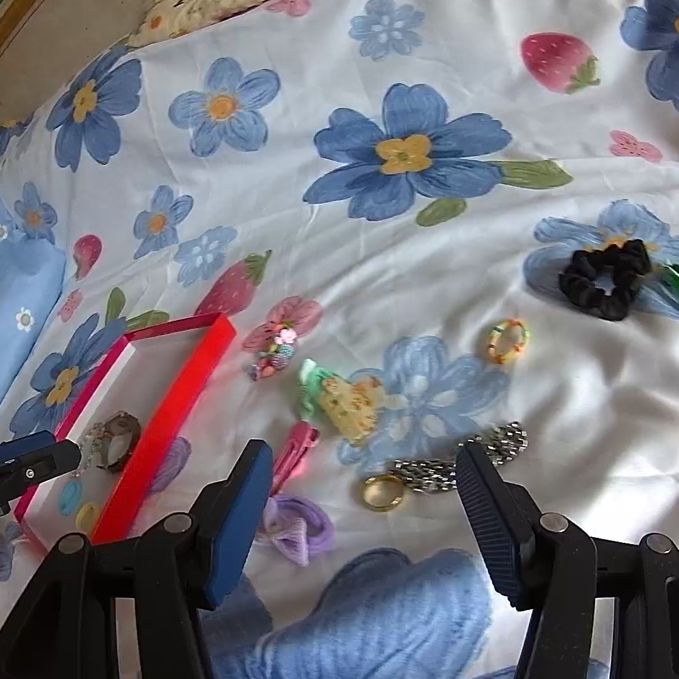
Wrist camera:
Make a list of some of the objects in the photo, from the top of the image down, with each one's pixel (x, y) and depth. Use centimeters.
black scrunchie: [627, 263], 21.1 cm
colorful beaded hair tie: [513, 331], 24.0 cm
colorful beaded hair tie: [276, 354], 30.9 cm
red box: [157, 374], 38.6 cm
pink hair clip: [302, 437], 23.6 cm
silver chain bracelet: [502, 444], 19.6 cm
gold ring: [378, 483], 21.0 cm
purple bow hair tie: [299, 528], 17.5 cm

